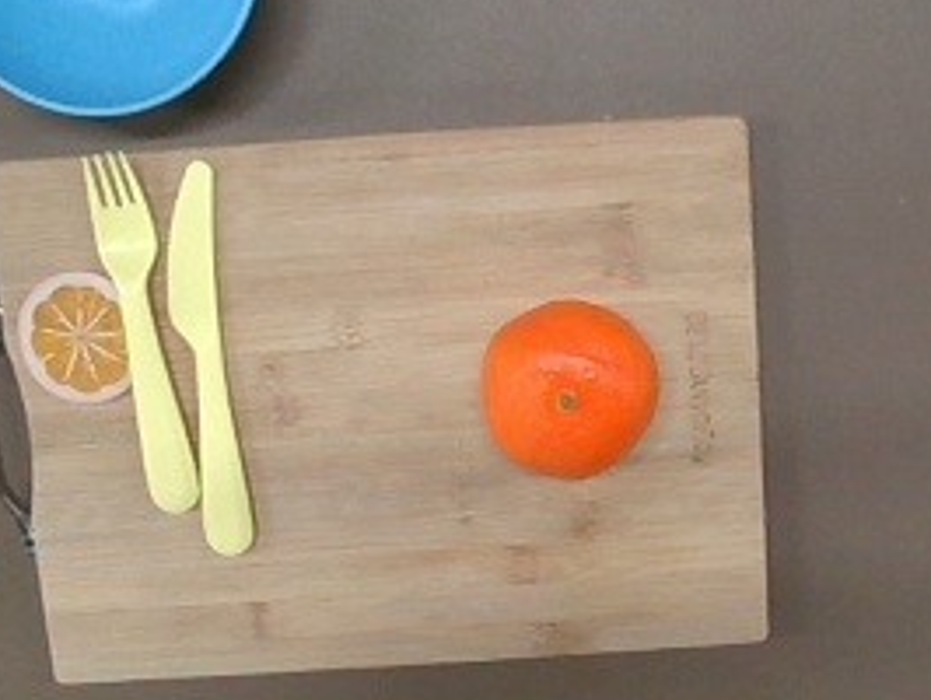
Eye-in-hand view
> narrower than 5.9 centimeters, the orange located at x=68, y=323? Write 1 for yes and 0 for no.
1
> how far the fruit located at x=572, y=376 from the orange located at x=68, y=323
Tell me briefly.
The distance is about 22.6 centimeters.
> Does the fruit located at x=572, y=376 measure less than 10 centimeters from side to side? Write 1 for yes and 0 for no.
1
